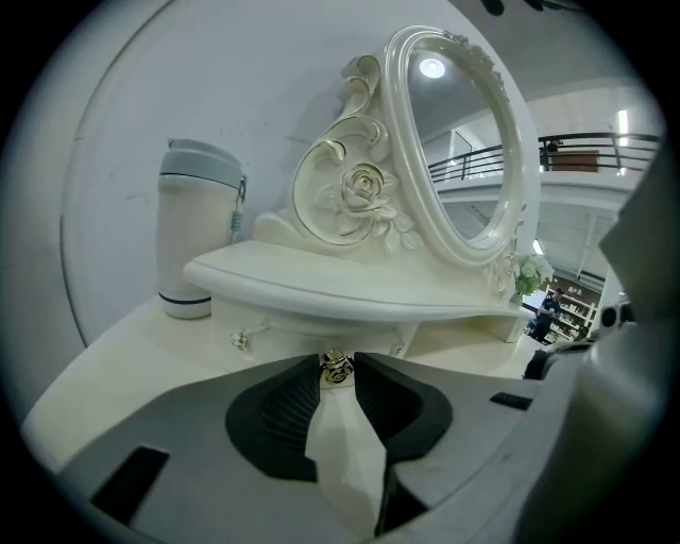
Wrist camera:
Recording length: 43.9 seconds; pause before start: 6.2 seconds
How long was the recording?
43.9 seconds
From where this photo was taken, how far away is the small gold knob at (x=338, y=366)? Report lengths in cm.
Approximately 9.7 centimetres
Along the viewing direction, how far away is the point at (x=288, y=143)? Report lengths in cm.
Approximately 20.3 centimetres
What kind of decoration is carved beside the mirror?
It has a raised rose with leaves and curling scrolls, with touches of gold.
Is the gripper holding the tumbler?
No, the tumbler is standing off to the left, away from the gripper.
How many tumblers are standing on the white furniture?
Just one
